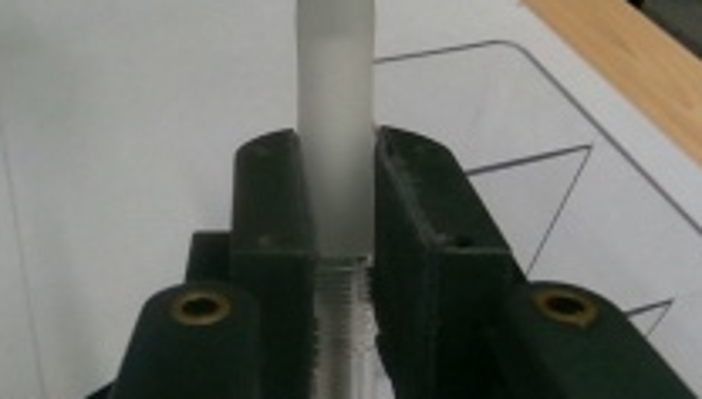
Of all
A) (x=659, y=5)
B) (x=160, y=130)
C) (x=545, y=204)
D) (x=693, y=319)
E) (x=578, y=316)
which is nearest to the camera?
(x=578, y=316)

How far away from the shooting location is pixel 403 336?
8.5 centimetres

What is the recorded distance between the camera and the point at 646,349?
7.0cm

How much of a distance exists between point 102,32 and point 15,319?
0.173 m

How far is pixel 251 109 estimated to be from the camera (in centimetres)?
34.0

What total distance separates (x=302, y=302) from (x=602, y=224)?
14.2cm

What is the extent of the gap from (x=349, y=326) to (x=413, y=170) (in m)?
0.021

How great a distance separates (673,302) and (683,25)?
5.717 ft

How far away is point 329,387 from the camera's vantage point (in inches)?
3.56

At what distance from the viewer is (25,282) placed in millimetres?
258

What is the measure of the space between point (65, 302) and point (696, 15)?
1.824 m

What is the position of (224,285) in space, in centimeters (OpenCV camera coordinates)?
(-1.3, 0.9, 7.4)

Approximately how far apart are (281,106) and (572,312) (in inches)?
11.04

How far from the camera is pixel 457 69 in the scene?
0.711 ft

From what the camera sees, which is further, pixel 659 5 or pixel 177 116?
pixel 659 5

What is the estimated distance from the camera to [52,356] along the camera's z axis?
23.9 cm

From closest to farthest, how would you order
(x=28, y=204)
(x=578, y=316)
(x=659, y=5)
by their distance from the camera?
1. (x=578, y=316)
2. (x=28, y=204)
3. (x=659, y=5)

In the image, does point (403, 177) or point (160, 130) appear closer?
point (403, 177)

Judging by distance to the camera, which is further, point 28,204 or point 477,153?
point 28,204

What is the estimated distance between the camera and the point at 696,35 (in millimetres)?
1712

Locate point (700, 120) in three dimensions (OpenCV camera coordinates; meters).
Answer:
(0.186, -0.044, 0.413)

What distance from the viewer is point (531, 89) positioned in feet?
0.699

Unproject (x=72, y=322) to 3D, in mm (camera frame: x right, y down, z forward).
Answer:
(-98, 43, 250)
